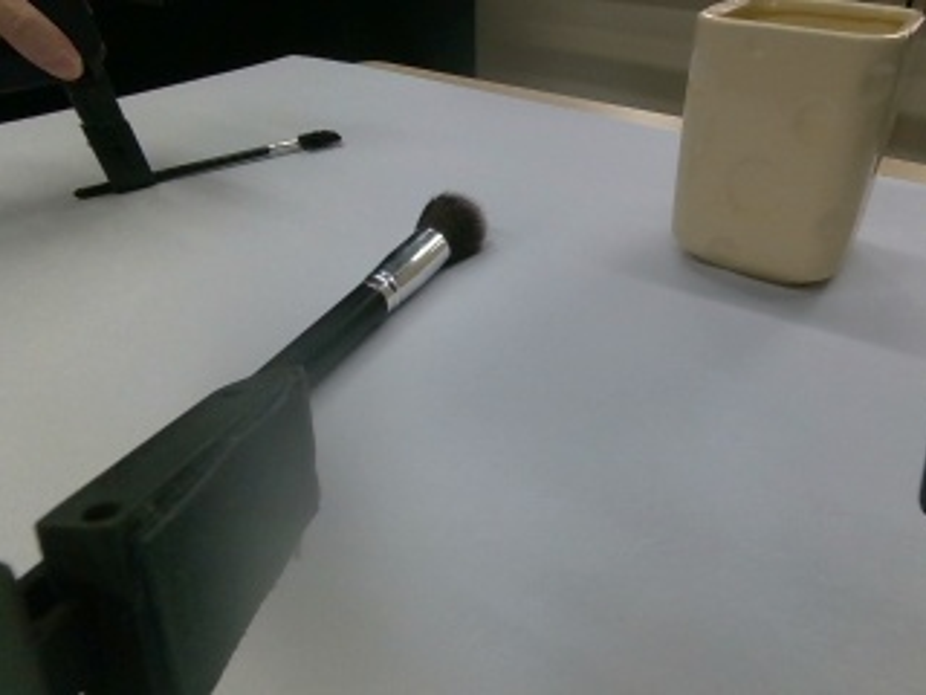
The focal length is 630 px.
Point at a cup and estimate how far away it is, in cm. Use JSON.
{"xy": [797, 59], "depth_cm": 23.6}
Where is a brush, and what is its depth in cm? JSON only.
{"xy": [447, 238], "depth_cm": 29.9}
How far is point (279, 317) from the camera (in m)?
0.273
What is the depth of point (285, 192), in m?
0.378
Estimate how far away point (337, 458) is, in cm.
20.7
